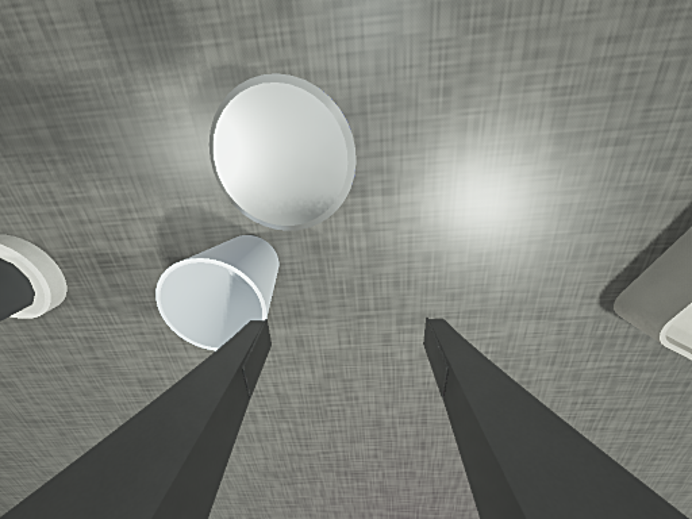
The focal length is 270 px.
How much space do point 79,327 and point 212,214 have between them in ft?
0.76

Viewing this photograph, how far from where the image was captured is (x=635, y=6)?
191mm

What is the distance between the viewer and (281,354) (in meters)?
0.33

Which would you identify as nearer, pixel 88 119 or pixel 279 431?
pixel 88 119

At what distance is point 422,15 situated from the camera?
0.20 metres

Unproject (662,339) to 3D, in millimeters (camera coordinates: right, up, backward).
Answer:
(288, -73, -247)

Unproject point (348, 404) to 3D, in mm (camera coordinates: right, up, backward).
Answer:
(3, -192, -360)

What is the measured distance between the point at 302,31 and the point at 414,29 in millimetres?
82

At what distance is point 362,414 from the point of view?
0.37 meters

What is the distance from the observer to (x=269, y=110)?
0.410 feet

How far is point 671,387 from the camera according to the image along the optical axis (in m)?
0.33

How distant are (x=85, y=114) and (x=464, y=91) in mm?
311

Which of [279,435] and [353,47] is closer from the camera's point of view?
[353,47]

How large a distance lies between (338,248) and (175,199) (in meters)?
0.16

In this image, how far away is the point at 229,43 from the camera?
205 millimetres

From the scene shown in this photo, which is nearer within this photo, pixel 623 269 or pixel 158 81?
pixel 158 81

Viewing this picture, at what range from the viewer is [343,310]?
299mm

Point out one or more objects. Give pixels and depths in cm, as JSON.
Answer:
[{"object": "cup", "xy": [218, 291], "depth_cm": 25.8}, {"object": "can", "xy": [283, 152], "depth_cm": 13.2}]
